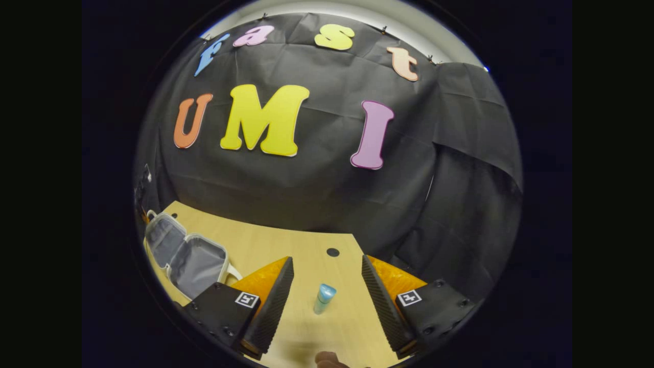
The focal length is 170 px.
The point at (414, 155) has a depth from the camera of 74.9 cm.
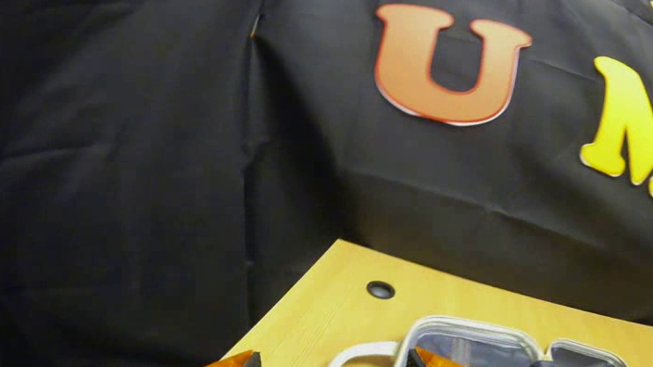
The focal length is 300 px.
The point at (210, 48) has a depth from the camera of 49.6 cm.
